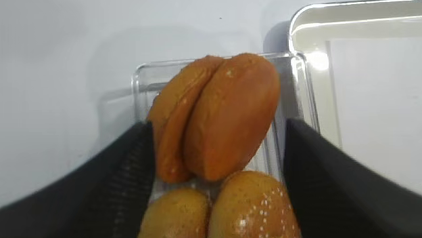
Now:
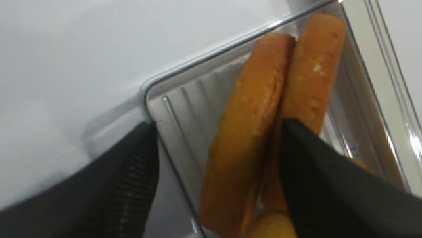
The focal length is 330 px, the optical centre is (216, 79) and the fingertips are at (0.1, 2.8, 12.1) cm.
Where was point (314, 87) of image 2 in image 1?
[222, 82]
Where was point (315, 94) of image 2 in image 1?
[221, 86]
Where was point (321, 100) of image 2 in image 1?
[223, 89]
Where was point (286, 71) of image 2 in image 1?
[213, 72]
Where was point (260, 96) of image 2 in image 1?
[191, 76]
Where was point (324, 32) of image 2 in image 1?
[244, 58]
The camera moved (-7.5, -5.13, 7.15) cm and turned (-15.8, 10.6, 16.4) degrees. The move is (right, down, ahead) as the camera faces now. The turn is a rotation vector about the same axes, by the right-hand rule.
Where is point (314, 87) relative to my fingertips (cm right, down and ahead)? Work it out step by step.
Match in image 1: (222, 82)
Lens distortion: small
Corrected for the turn = (222, 82) rotated by (15.8, -10.6, -16.4) degrees = (147, -4)
Disparity in x = 147 − 314 = -167 px
Pixels from centre = 147 − 216 = -69 px
Depth = (focal length × move right − pixels from centre × move ahead) / disparity = (330 × (-7.5) − (-69) × 7.15) / (-167) = (-2475 − (-493.35)) / (-167) = -1981.65 / (-167) = 11.9 cm
Right of the camera = (x − centre x) × depth / focal length = (314 − 216) × 11.9 / 330 = 3.5 cm
Down from the camera = (y − centre y) × depth / focal length = (87 − 79) × 11.9 / 330 = 0.3 cm
Offset = (right, down, depth) − fingertips = (3.5, 0.3, 11.9) − (0.1, 2.8, 12.1) = (3.4, -2.5, -0.2) cm
If I closed now, would that point be between the fingertips? no
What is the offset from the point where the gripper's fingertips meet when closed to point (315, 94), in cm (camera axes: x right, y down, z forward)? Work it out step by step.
Match in image 1: (221, 86)
Lens distortion: small
Corrected for the turn = (221, 86) rotated by (15.8, -10.6, -16.4) degrees = (147, 1)
Disparity in x = 147 − 315 = -168 px
Pixels from centre = 147 − 216 = -69 px
Depth = (focal length × move right − pixels from centre × move ahead) / disparity = (330 × (-7.5) − (-69) × 7.15) / (-168) = (-2475 − (-493.35)) / (-168) = -1981.65 / (-168) = 11.8 cm
Right of the camera = (x − centre x) × depth / focal length = (315 − 216) × 11.8 / 330 = 3.5 cm
Down from the camera = (y − centre y) × depth / focal length = (94 − 79) × 11.8 / 330 = 0.5 cm
Offset = (right, down, depth) − fingertips = (3.5, 0.5, 11.8) − (0.1, 2.8, 12.1) = (3.4, -2.3, -0.3) cm
If I closed now, would that point be between the fingertips? no
